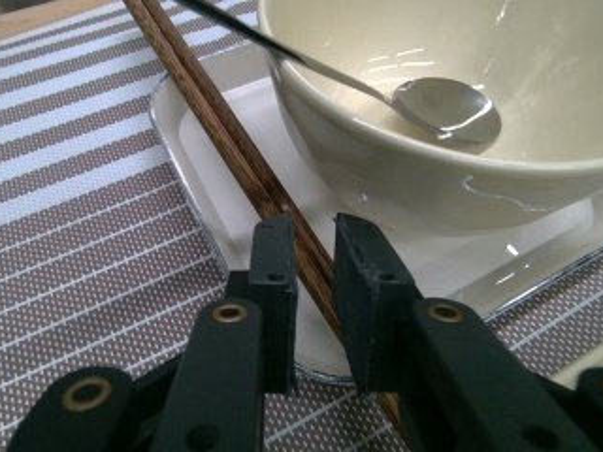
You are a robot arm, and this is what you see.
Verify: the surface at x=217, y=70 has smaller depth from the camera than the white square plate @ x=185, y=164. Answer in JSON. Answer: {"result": false}
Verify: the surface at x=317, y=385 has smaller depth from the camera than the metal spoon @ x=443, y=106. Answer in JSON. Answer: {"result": true}
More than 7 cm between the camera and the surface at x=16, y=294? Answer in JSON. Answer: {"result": true}
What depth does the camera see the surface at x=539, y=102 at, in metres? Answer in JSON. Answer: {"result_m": 0.162}
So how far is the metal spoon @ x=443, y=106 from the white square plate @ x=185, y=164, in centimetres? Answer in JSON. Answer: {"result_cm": 10.5}
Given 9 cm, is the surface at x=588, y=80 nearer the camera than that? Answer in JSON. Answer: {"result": false}
